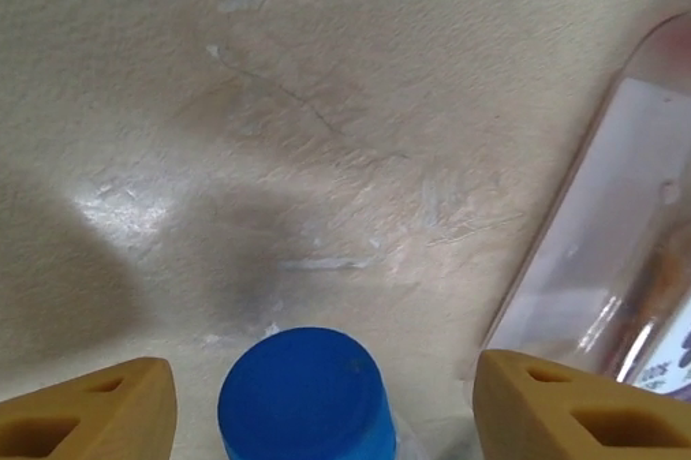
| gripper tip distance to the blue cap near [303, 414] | 8 mm. |
